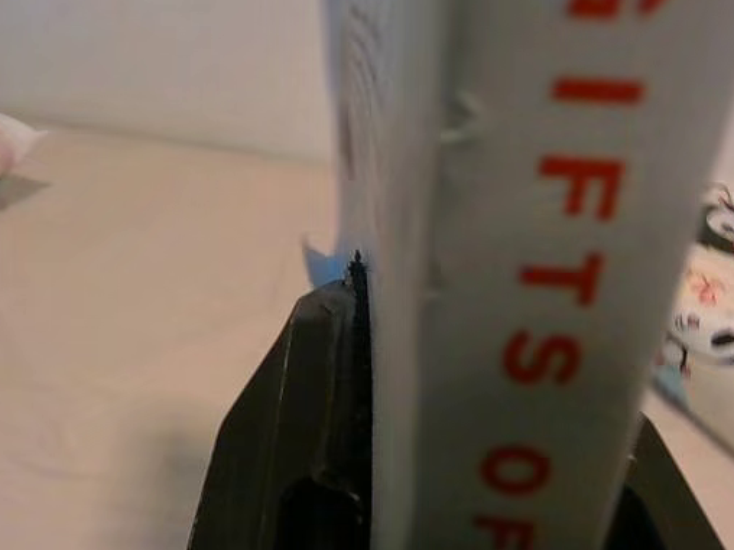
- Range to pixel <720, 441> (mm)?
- Roughly 559 millimeters.
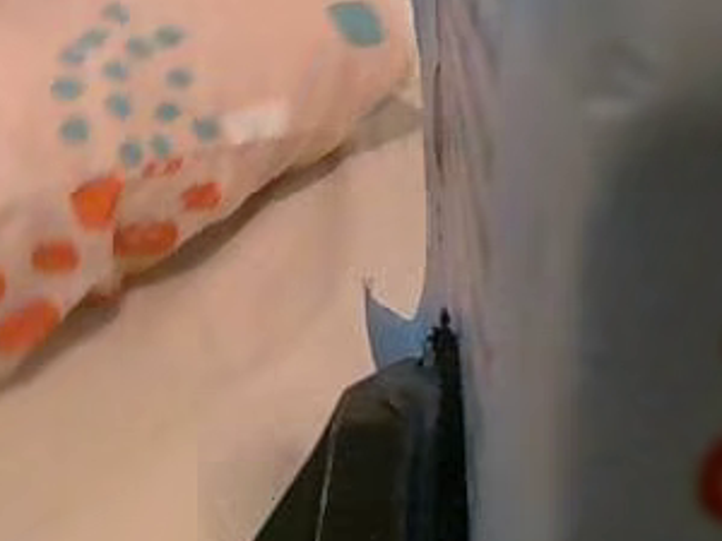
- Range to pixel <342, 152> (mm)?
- Roughly 758 millimeters.
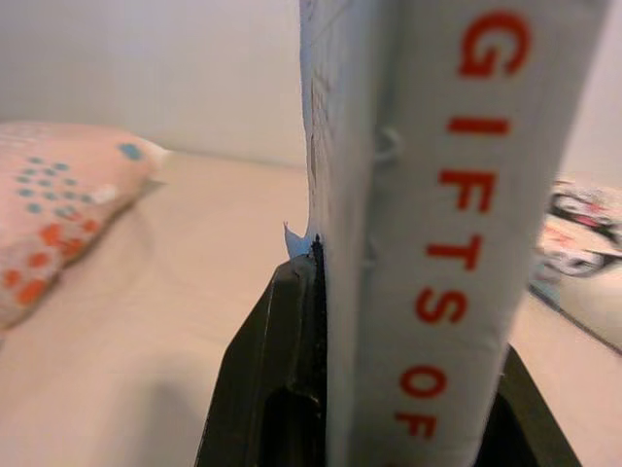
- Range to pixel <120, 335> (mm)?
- Roughly 517 millimeters.
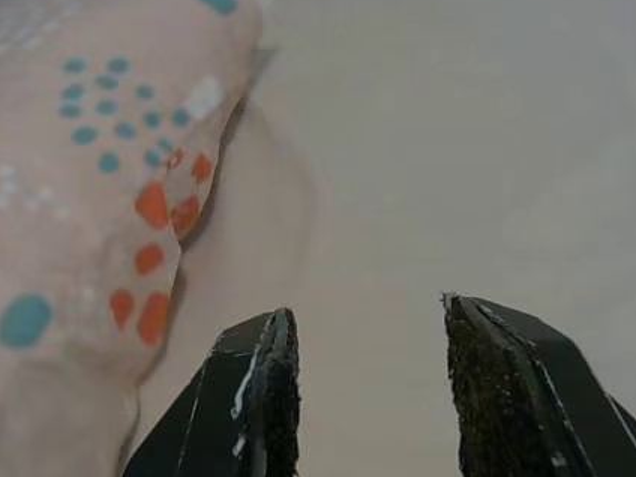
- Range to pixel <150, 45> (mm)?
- Roughly 486 millimeters.
